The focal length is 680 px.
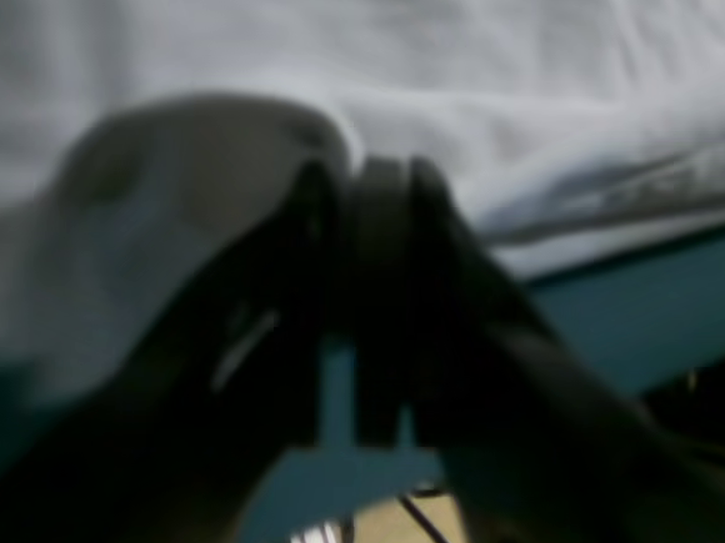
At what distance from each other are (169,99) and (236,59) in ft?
0.064

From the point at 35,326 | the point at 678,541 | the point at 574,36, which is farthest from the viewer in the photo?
the point at 574,36

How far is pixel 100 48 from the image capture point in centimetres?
13.9

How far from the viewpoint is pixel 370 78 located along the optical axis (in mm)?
166

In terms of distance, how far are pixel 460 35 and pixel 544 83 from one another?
0.029 m

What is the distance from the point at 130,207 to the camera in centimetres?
13.6

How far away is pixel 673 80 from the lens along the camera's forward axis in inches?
8.19

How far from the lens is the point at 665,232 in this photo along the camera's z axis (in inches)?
8.29

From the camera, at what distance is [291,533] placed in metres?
0.160

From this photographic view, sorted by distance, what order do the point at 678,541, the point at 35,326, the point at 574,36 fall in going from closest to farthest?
the point at 678,541 → the point at 35,326 → the point at 574,36

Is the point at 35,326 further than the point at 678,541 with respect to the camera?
Yes

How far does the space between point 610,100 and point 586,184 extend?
1.32 inches

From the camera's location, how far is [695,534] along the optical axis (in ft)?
0.176

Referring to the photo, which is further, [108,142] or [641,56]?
[641,56]

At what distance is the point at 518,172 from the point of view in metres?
0.172

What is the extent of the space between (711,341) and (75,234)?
0.636ft

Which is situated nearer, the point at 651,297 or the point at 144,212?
the point at 144,212

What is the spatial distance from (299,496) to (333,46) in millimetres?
107

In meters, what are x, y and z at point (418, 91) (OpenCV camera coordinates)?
(0.014, -0.045, 0.170)

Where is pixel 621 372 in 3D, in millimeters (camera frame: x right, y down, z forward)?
(78, 30, 204)

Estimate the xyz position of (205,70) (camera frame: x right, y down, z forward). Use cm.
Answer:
(-3.4, -4.4, 14.9)

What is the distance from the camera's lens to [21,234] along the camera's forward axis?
13.4cm
